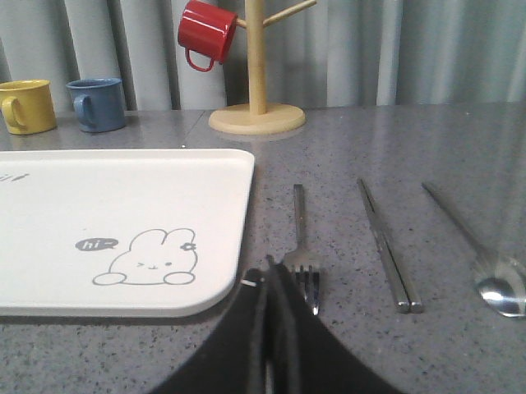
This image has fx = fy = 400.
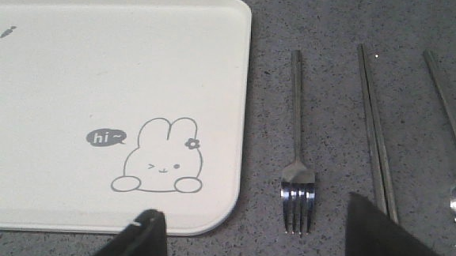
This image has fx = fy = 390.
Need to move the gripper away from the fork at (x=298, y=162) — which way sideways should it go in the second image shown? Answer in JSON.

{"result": "left"}

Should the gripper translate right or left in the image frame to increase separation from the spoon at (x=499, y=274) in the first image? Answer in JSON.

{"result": "left"}

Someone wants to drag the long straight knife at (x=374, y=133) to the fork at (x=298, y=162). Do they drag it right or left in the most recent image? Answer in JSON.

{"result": "left"}

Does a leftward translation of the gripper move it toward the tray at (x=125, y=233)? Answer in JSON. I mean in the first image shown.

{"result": true}

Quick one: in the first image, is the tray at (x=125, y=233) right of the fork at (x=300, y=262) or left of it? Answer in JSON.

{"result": "left"}

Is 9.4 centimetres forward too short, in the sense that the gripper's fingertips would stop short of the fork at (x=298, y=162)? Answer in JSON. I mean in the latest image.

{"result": true}

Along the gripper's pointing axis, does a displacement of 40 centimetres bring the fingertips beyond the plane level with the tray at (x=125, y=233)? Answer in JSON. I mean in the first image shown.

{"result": true}

